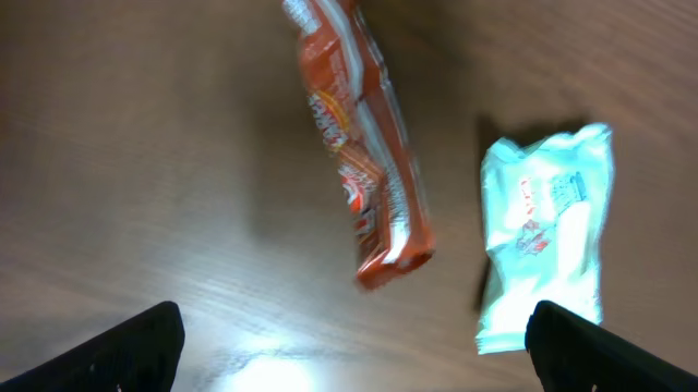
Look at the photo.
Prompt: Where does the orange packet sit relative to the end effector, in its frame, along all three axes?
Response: 0.8 cm to the right, 1.3 cm up, 10.0 cm forward

